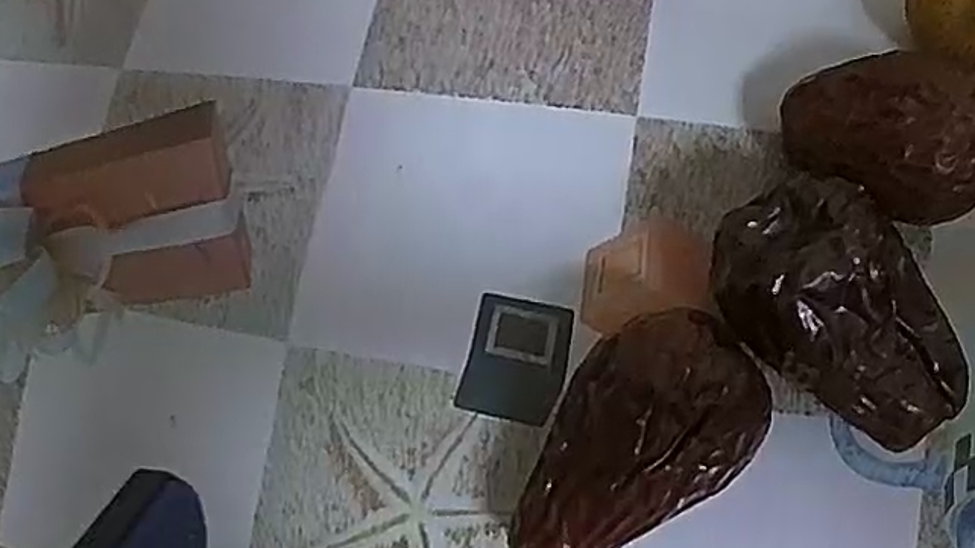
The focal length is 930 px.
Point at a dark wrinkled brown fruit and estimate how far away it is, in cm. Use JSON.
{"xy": [664, 413], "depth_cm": 15.3}
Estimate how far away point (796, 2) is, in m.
0.21
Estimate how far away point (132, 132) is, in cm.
21.3
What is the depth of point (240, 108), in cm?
21.4
